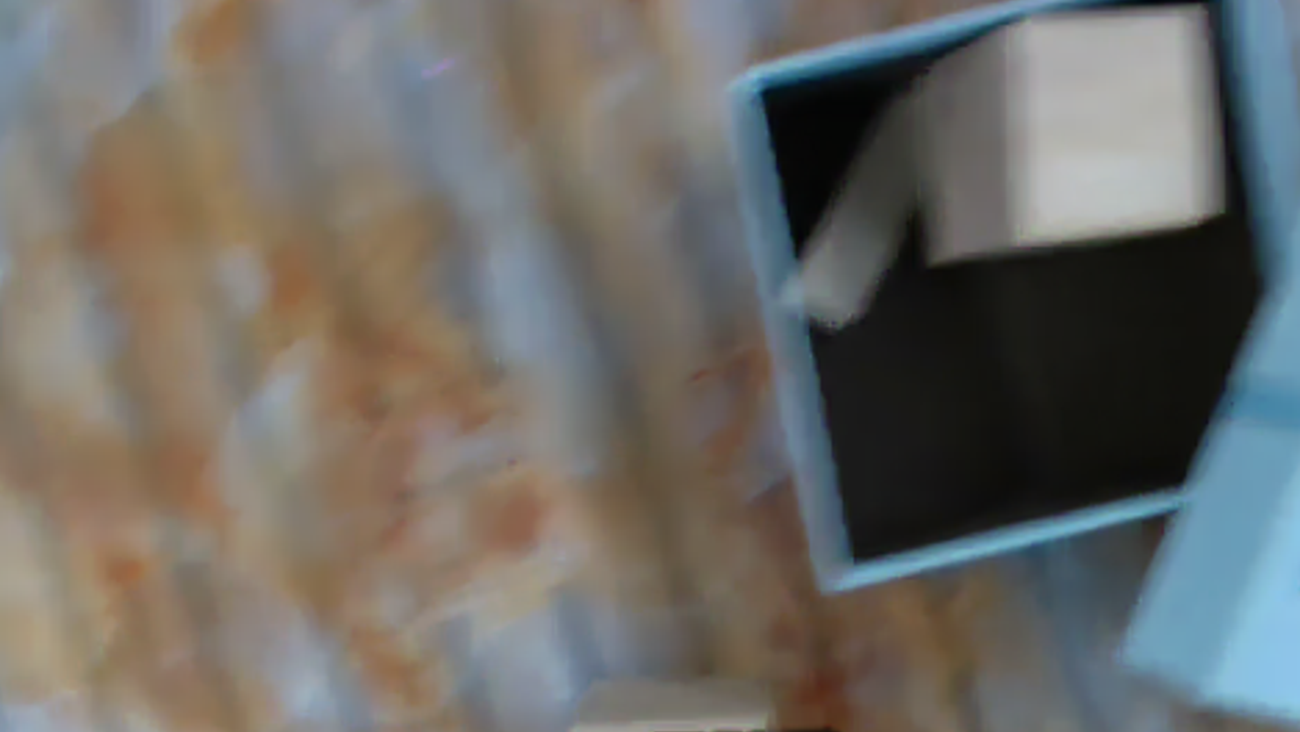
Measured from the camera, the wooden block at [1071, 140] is 36 centimeters away.
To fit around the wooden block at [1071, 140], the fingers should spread 9 centimeters.
